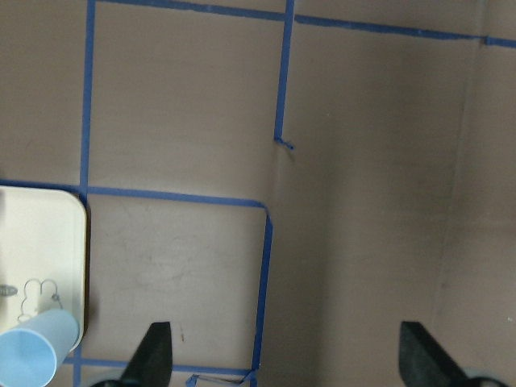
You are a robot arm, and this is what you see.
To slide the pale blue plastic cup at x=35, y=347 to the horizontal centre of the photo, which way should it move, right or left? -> right
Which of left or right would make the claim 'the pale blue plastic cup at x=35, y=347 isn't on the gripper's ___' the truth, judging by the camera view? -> right
